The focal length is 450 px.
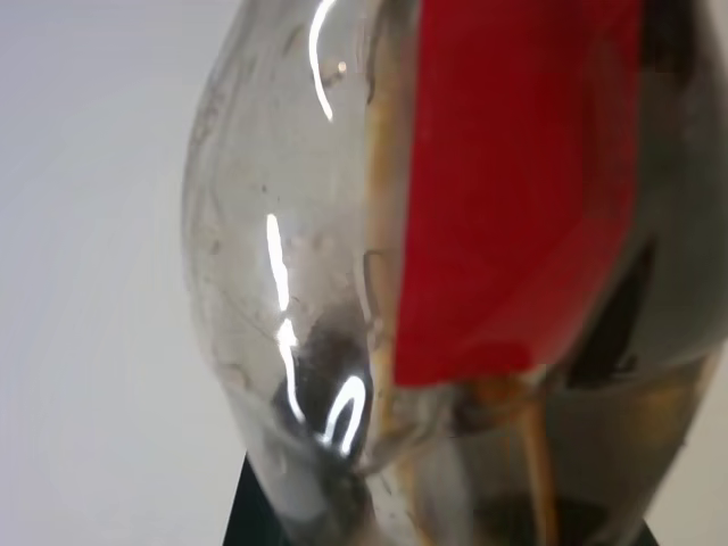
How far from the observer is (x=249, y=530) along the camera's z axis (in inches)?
2.67

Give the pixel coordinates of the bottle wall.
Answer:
[297,286]
